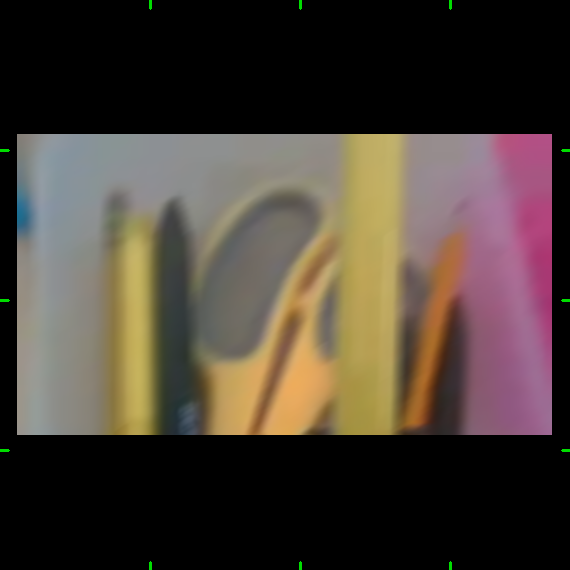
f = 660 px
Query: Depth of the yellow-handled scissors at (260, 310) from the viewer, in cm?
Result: 20.3
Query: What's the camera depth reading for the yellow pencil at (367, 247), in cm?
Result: 9.8
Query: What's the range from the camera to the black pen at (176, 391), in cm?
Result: 18.0
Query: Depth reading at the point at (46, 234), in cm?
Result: 18.8
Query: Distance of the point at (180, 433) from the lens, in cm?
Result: 17.5
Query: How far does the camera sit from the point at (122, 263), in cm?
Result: 19.6
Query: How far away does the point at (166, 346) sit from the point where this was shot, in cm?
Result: 18.5
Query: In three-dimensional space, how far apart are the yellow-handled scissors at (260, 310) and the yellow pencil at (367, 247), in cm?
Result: 10.8
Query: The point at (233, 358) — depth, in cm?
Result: 19.3
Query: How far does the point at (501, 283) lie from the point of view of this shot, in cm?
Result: 19.0
